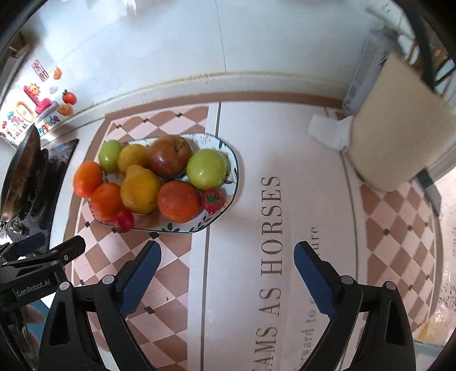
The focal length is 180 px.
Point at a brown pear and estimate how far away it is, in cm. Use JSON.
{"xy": [170, 156], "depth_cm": 22.2}
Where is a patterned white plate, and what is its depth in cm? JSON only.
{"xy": [228, 148], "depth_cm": 25.1}
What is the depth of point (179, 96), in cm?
35.1
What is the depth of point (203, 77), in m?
0.31
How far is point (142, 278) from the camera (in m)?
0.09
